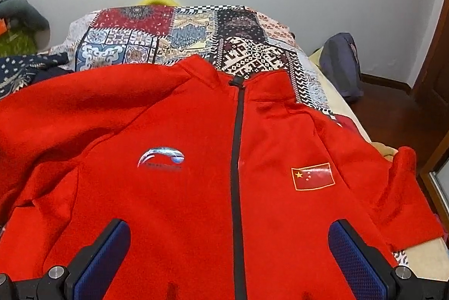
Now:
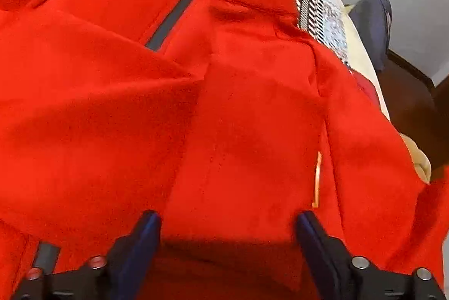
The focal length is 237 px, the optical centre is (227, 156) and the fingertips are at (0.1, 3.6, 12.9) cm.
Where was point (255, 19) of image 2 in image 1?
[275, 105]
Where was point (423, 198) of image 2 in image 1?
[390, 169]
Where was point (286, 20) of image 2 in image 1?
[291, 101]
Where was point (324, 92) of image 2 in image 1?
[321, 137]
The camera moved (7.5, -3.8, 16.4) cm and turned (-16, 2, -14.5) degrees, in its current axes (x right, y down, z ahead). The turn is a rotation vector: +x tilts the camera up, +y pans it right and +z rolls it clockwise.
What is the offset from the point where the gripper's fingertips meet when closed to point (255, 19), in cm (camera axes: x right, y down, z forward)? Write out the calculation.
Match in image 1: (275, 105)
Lens distortion: large, but it has little effect on this depth
With the camera's turn undone = (275, 105) rotated by (16, -2, 14.5) degrees = (292, 45)
Disparity in x = 292 - 255 = 37 px
Pixels from centre = 292 - 227 = 65 px
Depth = (focal length · move right - pixels from centre · move ahead) / disparity = (237 · 7.5 - 65 · 16.4) / 37 = (1777.5 - 1066) / 37 = 711.5 / 37 = 19.2 cm
Right of the camera ≈ 2.6 cm
Down from the camera ≈ -12.6 cm
Offset = (right, down, depth) - fingertips = (2.6, -12.6, 19.2) - (0.1, 3.6, 12.9) = (2.5, -16.2, 6.3) cm
Between the fingers? no
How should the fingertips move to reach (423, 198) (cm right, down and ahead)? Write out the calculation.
Match in image 1: (390, 169)
Lens distortion: too large to triangulate
Depth ≈ 14.1 cm
Right of the camera ≈ 15.9 cm
Down from the camera ≈ 3.4 cm
Offset = (right, down, depth) - fingertips = (15.9, 3.4, 14.1) - (0.1, 3.6, 12.9) = (15.8, -0.2, 1.2) cm
Between the fingers? no
